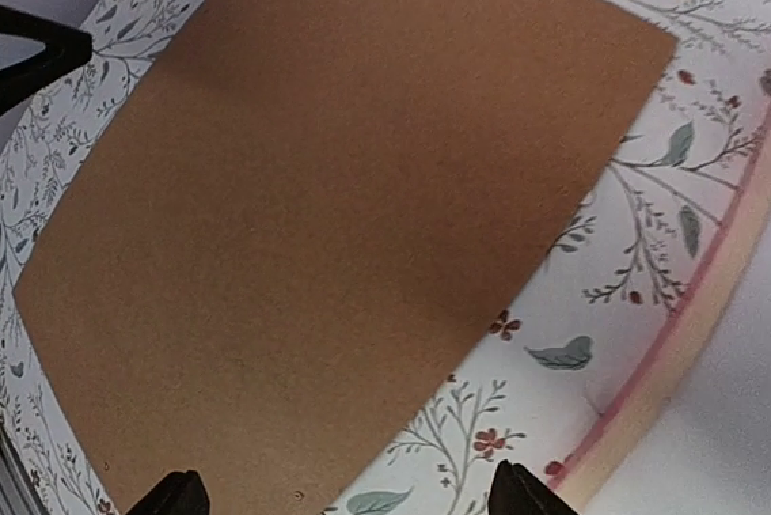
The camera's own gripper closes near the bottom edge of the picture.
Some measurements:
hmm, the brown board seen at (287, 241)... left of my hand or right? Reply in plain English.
From what I can see, left.
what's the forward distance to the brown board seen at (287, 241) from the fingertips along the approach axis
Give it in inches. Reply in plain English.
Approx. 6.0 inches.
